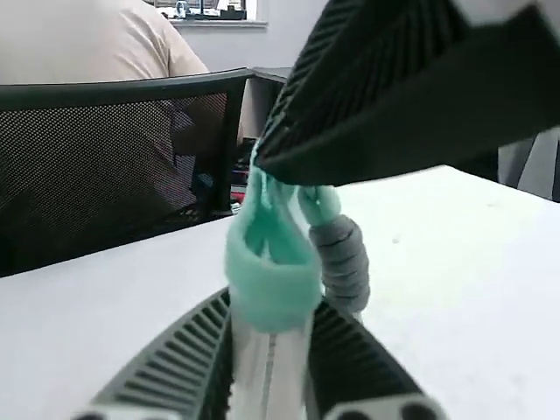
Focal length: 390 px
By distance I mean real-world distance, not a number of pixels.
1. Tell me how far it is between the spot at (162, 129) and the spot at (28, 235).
27.6 cm.
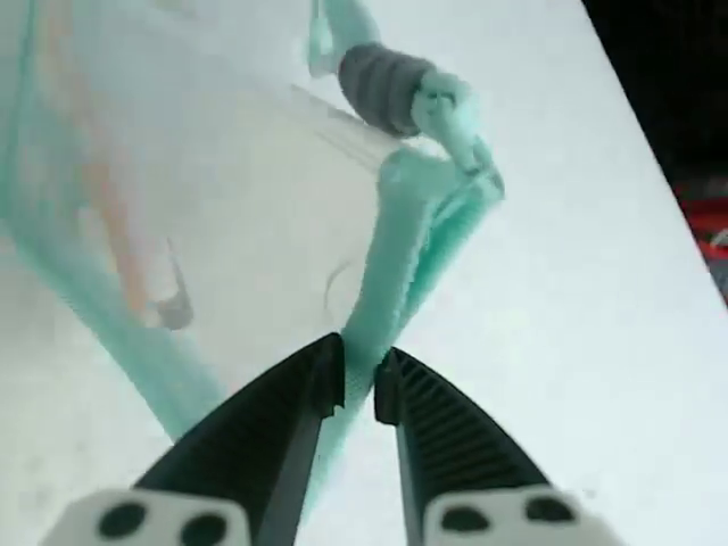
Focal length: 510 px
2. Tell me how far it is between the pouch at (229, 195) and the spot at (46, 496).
17.5 cm.
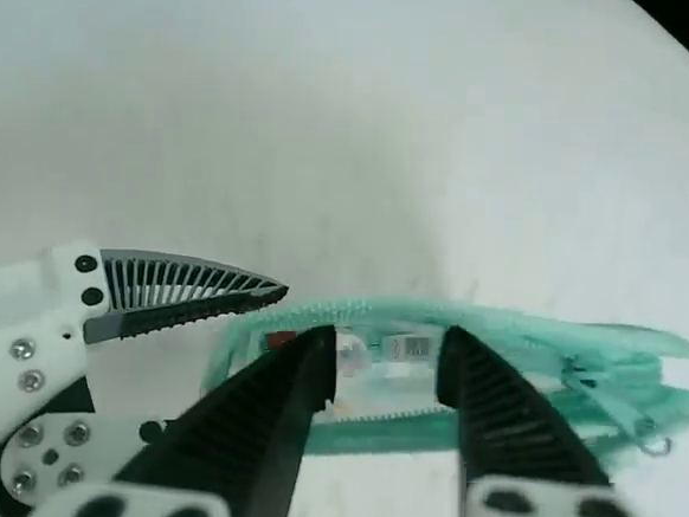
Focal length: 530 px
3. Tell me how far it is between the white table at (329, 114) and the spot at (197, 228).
10.9 cm.
